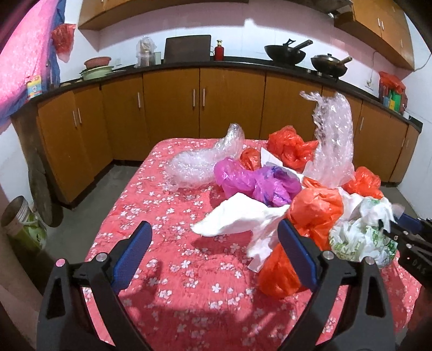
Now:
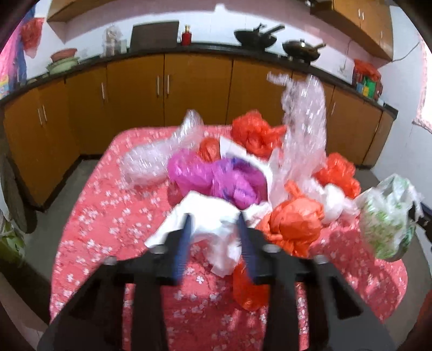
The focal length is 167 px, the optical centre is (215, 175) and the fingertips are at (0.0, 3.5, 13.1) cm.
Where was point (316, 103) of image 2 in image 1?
[344, 118]
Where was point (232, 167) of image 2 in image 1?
[272, 175]
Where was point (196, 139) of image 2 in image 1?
[238, 149]
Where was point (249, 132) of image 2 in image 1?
[284, 146]
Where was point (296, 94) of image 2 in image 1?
[326, 110]
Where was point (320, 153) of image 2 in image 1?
[348, 165]
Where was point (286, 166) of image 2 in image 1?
[316, 175]
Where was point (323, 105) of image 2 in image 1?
[350, 119]
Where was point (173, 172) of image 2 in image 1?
[220, 176]
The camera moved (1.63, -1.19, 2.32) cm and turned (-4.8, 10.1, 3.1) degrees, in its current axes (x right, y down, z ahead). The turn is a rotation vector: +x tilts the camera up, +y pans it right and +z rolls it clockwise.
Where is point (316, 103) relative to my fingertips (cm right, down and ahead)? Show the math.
In image 1: (344, 118)
Lens distortion: too large to triangulate
Estimated depth ≈ 16.5 cm
Right of the camera ≈ 12.5 cm
Down from the camera ≈ -9.0 cm
Offset = (right, down, depth) - fingertips = (12.5, -9.0, 16.5) - (0.0, 3.5, 13.1) = (12.5, -12.5, 3.4) cm
Would the fingertips close on that exact spot? no
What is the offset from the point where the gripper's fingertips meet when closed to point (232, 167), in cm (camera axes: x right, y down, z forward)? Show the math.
In image 1: (272, 175)
Lens distortion: small
Corrected for the turn = (272, 175) rotated by (4.8, -10.1, -3.1) degrees = (240, 159)
Disparity in x = 240 - 232 = 8 px, too small to triangulate
Estimated depth ≈ 19.1 cm
Right of the camera = (x - centre x) · depth / focal length = (232 - 215) · 19.1 / 167 = 1.9 cm
Down from the camera = (y - centre y) · depth / focal length = (167 - 175) · 19.1 / 167 = -0.9 cm
Offset = (right, down, depth) - fingertips = (1.9, -0.9, 19.1) - (0.0, 3.5, 13.1) = (1.9, -4.4, 6.0) cm
Would the fingertips close on that exact spot? no
